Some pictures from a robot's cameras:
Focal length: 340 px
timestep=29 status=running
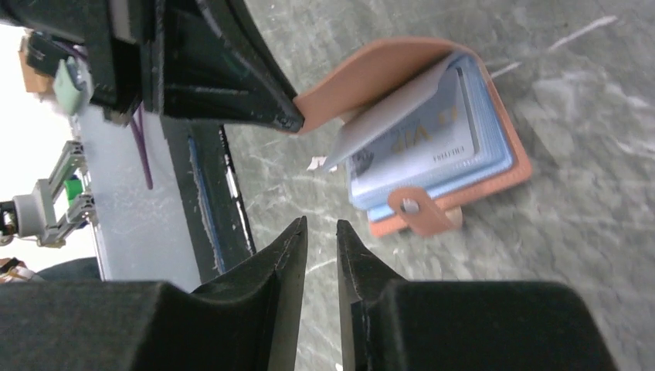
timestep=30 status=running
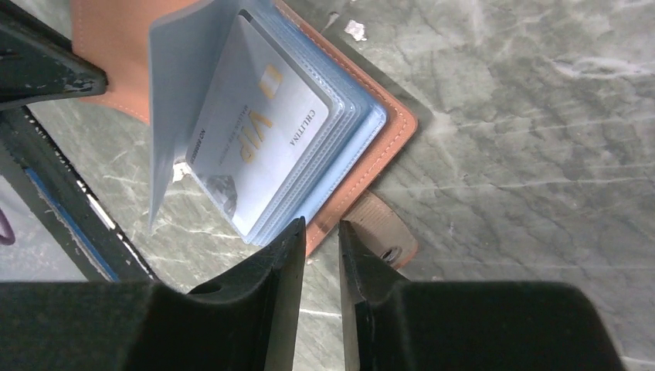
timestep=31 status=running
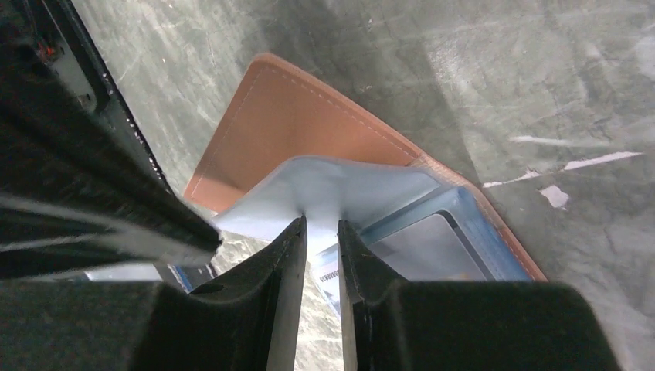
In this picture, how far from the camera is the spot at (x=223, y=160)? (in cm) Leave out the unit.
13.4
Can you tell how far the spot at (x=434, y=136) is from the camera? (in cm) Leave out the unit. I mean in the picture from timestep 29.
18.7
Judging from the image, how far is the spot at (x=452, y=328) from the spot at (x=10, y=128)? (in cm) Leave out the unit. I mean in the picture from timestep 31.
9.7
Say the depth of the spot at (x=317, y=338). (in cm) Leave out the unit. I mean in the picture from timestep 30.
21.1
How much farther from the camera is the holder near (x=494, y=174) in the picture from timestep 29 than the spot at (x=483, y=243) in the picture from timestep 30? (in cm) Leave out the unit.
3.8
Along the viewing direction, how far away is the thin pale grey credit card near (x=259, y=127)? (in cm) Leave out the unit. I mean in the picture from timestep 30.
14.0
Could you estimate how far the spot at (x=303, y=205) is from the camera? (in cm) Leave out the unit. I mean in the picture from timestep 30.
14.9
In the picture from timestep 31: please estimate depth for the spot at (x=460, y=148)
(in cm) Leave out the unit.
11.7
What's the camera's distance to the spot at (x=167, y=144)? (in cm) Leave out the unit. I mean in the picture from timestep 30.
15.7
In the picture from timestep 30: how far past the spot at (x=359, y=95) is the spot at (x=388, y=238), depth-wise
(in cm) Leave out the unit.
2.6
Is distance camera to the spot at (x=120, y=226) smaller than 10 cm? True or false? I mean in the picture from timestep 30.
False.
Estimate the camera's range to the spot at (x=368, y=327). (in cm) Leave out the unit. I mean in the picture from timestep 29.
4.4
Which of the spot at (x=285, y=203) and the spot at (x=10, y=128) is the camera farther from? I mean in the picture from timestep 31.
spot at (x=285, y=203)
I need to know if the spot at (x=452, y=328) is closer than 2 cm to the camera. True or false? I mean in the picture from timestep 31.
False.
